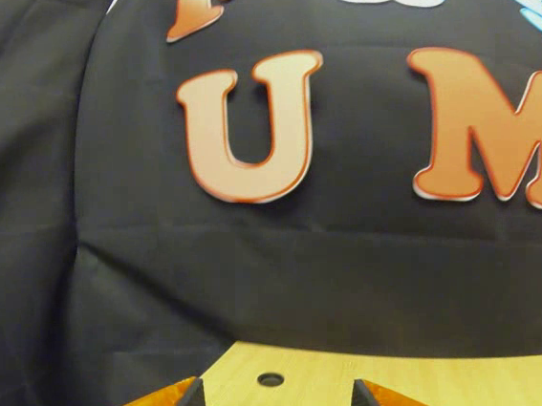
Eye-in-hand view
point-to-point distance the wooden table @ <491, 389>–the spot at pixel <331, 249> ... 48cm
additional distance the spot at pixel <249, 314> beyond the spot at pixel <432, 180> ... 18cm
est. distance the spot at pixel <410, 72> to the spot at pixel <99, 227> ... 79cm
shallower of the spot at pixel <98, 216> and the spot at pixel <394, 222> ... the spot at pixel <394, 222>
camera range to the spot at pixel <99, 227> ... 69cm
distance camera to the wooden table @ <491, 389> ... 37cm
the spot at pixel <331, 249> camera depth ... 56cm
